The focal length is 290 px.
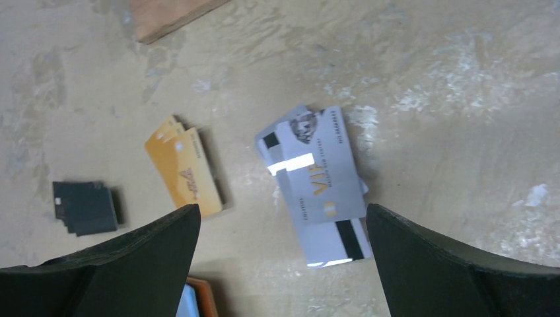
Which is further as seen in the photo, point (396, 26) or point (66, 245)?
point (66, 245)

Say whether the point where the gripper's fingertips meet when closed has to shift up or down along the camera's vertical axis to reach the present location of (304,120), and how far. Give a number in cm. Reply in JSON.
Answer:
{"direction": "up", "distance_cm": 5.9}

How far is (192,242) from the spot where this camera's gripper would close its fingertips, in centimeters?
4.5

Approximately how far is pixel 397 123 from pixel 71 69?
0.41 meters

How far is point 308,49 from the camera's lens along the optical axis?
23.7 cm

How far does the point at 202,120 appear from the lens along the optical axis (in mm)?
289

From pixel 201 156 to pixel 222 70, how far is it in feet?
0.28

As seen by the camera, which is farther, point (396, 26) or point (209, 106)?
point (209, 106)

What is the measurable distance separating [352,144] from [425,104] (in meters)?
0.06

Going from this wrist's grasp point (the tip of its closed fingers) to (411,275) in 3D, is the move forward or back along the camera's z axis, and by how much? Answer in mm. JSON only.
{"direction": "back", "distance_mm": 55}

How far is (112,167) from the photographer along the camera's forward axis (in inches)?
13.97

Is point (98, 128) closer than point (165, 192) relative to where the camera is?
No

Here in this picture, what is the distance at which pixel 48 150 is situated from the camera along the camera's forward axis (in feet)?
1.35

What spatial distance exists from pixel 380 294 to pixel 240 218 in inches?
5.57

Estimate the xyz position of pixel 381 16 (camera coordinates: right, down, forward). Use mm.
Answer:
(71, -109, 211)

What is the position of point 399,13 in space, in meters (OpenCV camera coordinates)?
(0.082, -0.108, 0.206)

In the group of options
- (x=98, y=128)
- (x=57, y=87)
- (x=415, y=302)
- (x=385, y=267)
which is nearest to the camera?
(x=415, y=302)

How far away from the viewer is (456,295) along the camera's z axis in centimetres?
6.9

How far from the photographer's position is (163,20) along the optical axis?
0.928 ft

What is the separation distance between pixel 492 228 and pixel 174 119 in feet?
0.95

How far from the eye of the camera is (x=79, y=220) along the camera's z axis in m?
0.37

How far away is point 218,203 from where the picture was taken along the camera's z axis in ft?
0.90

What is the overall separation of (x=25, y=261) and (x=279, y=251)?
1.567ft

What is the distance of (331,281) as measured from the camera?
24.7 cm

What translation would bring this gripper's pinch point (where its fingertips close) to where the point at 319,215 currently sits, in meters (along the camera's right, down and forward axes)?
(0.029, 0.016, 0.079)

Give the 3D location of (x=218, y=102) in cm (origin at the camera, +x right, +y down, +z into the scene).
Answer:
(-6.5, -5.8, 27.9)

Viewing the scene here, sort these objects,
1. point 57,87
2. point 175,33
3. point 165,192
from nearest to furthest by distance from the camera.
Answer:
point 175,33, point 165,192, point 57,87
